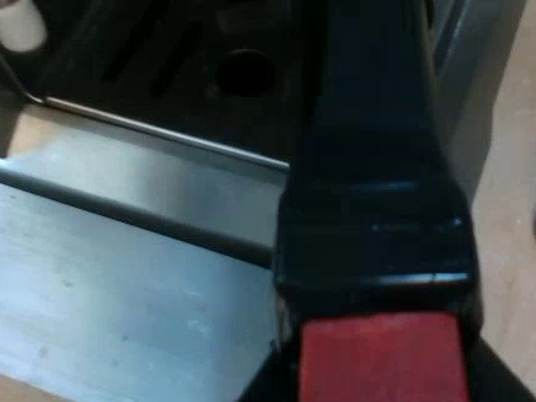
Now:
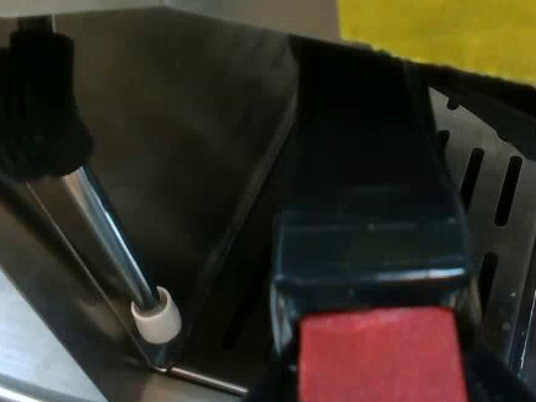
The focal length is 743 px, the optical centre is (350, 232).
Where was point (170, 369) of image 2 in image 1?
[46, 99]
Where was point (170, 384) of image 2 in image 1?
[46, 114]
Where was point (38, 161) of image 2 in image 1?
out of view
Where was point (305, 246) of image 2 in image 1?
moved
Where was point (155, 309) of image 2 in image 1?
[9, 4]
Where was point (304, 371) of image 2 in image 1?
moved
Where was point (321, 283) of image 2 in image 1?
moved
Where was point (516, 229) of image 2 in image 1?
out of view
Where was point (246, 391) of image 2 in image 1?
on the gripper
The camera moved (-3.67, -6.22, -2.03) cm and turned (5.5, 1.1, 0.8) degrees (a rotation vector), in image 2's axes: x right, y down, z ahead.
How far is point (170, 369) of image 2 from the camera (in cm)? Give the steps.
Match in image 1: (46, 99)
Lens distortion: small
With the camera's turn undone = (46, 99) rotated by (-5.5, -1.1, -0.8) degrees = (32, 175)
Parallax in y = 175 - 369 = -194 px
Pixels from centre = 175 - 232 = -57 px
Depth = (focal length · move down - pixels from centre · move ahead) / parallax = (743 · (-6.22) - (-57) · (-2.03)) / (-194) = (-4621.46 - 115.71) / (-194) = -4737.17 / (-194) = 24.4 cm
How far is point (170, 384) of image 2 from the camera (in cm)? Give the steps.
Match in image 1: (46, 114)
Lens distortion: small
With the camera's turn undone = (46, 114) rotated by (-5.5, -1.1, -0.8) degrees = (31, 190)
Parallax in y = 190 - 384 = -194 px
Pixels from centre = 190 - 232 = -42 px
Depth = (focal length · move down - pixels from centre · move ahead) / parallax = (743 · (-6.22) - (-42) · (-2.03)) / (-194) = (-4621.46 - 85.26) / (-194) = -4706.72 / (-194) = 24.3 cm
